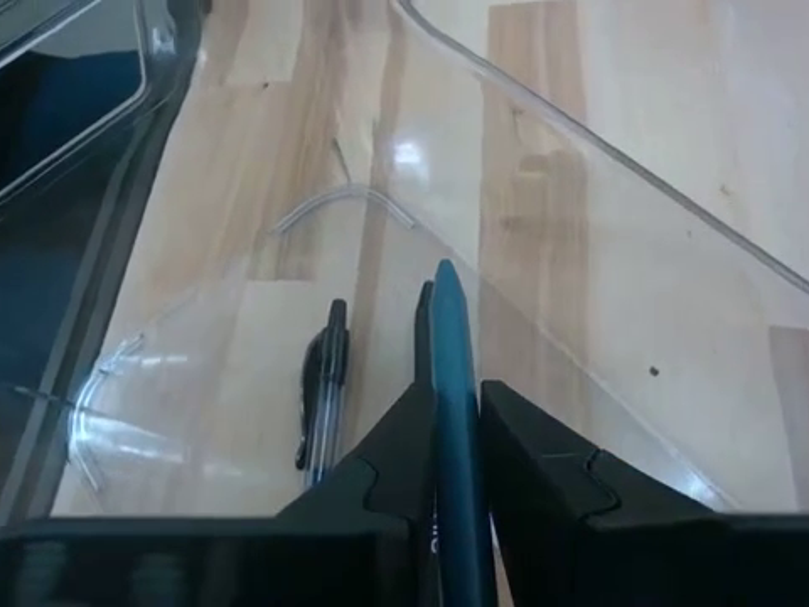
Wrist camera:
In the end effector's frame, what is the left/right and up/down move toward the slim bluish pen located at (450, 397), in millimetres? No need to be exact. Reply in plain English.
2 millimeters to the left and 4 millimeters up.
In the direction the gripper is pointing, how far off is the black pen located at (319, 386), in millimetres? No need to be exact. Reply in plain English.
Roughly 60 millimeters.
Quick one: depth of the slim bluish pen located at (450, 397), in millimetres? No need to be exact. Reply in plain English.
The depth is 102 millimeters.
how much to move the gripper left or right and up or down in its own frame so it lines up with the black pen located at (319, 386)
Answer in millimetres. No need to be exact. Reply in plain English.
It's 39 millimeters to the left and 31 millimeters down.
